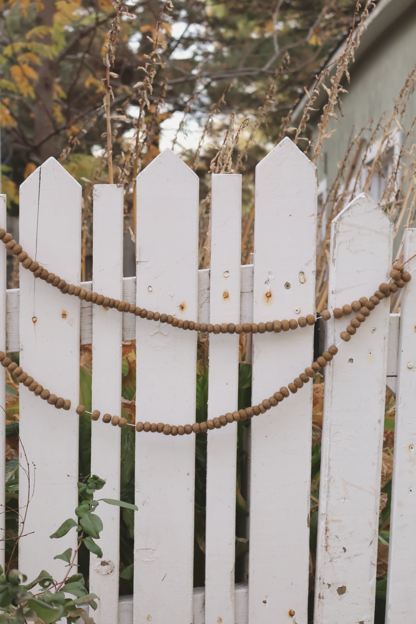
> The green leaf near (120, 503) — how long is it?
approximately 5.3 centimeters
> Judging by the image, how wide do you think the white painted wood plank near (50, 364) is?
approximately 8.9 centimeters
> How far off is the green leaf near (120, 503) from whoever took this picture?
approximately 94.8 centimeters
